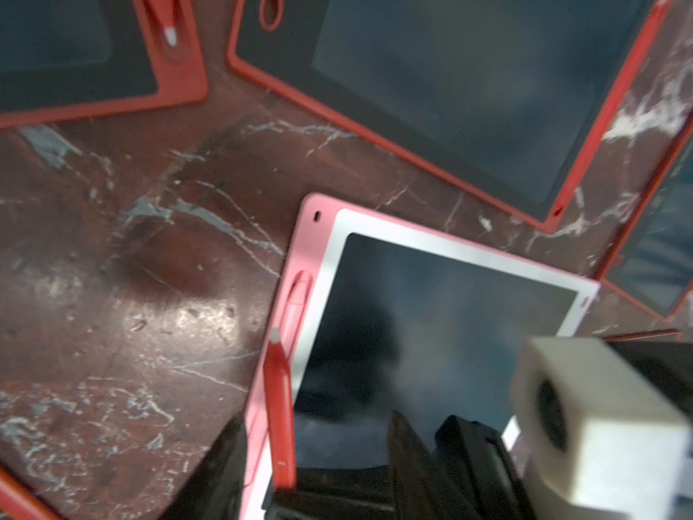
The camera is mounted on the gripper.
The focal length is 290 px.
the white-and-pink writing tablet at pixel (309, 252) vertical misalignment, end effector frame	Up by 3 cm.
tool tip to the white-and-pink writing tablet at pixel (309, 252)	6 cm.
